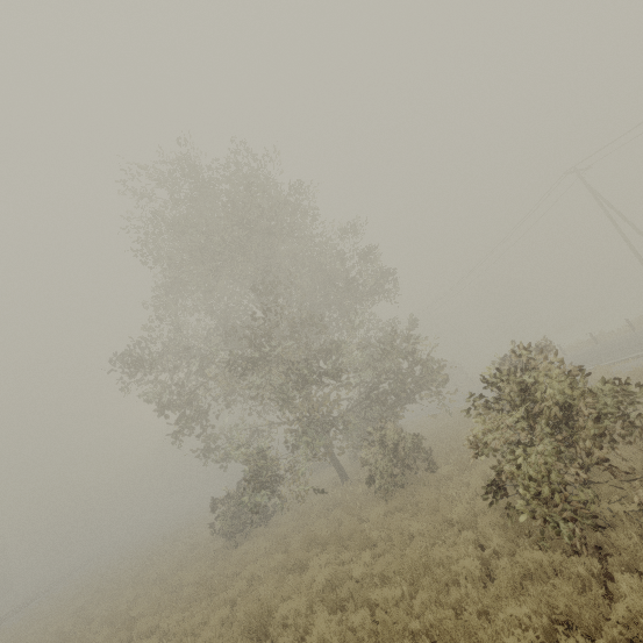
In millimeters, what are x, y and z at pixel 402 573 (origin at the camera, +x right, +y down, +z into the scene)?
(1676, 5297, 7880)

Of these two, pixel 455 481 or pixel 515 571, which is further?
pixel 455 481

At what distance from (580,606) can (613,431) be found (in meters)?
3.15

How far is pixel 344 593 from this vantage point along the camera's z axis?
7990mm

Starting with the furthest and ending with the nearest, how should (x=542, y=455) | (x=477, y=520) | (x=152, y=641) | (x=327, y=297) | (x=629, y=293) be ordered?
(x=629, y=293) > (x=327, y=297) > (x=152, y=641) > (x=477, y=520) > (x=542, y=455)

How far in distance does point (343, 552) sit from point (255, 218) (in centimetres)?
1356

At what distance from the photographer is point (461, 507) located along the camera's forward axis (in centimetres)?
918

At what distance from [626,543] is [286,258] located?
21.1 m

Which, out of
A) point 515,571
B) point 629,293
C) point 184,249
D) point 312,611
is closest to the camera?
point 515,571

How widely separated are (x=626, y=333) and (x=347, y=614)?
2805 centimetres

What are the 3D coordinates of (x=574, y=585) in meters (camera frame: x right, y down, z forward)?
(3.59, 3.76, 5.46)

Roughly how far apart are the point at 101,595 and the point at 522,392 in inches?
986

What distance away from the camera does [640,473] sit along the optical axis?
24.0ft

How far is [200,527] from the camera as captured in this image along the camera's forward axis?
95.9 feet

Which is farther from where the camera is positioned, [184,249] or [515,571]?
[184,249]

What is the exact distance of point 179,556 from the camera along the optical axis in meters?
21.2

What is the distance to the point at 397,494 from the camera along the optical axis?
12.4 meters

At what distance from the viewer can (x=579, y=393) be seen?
6.77 meters

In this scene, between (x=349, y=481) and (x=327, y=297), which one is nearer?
(x=349, y=481)

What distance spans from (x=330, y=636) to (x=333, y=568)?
2.46m

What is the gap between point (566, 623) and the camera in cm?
523
